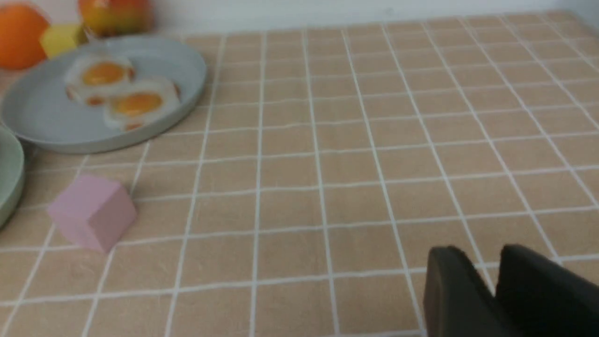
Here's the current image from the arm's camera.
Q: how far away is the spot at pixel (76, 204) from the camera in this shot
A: 27.4 centimetres
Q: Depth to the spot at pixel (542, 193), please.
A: 31.3 centimetres
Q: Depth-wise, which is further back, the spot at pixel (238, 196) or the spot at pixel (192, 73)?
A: the spot at pixel (192, 73)
